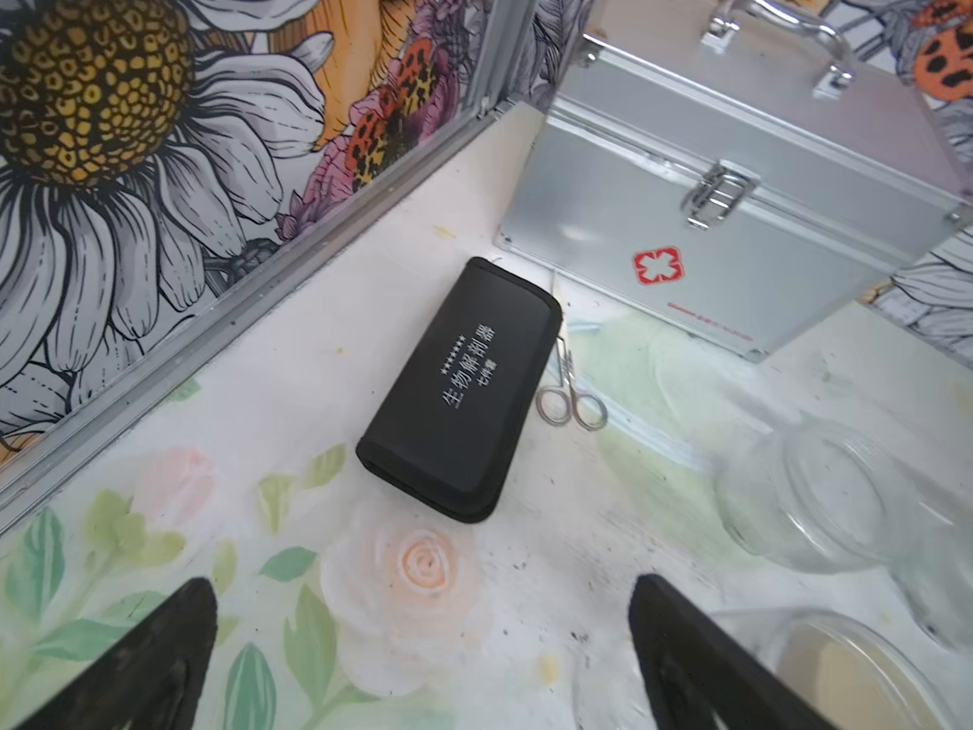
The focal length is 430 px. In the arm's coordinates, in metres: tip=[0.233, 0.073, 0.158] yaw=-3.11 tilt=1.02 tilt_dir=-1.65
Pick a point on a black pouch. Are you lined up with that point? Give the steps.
Black pouch: at (436, 446)
Spot straight below the gripper: (379, 623)
Offset right in the picture ≈ 0.027 m
Offset up in the picture ≈ 0.084 m
Picture right, in the arm's axes = (cos(yaw), sin(yaw)) = (cos(-3.11), sin(-3.11)) = (-1.000, -0.032)
Picture up, in the arm's axes = (-sin(yaw), cos(yaw)) = (0.032, -1.000)
Move = offset right × picture right + offset up × picture up = 0.027 × (-1.000, -0.032) + 0.084 × (0.032, -1.000) = (-0.024, -0.085) m
Goal = tip + move = (0.233, 0.073) + (-0.024, -0.085) = (0.209, -0.012) m
Distance to move = √((-0.024)² + (-0.085)²) = 0.088 m
Lined up (within 0.02 m)? 0.088 ≥ 0.02, so no
